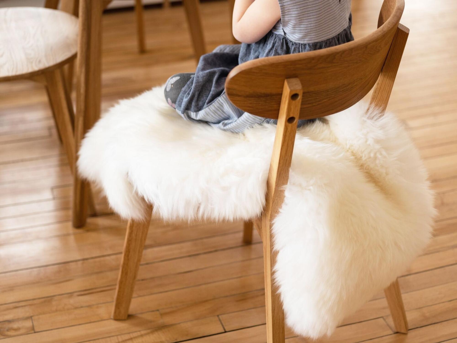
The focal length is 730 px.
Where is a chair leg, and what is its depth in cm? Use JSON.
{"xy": [64, 122], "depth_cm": 225.3}
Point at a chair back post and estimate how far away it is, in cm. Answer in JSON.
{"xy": [389, 71], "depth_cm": 164.5}
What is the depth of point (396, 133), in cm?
171.5
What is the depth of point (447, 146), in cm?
273.4
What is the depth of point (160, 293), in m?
2.124
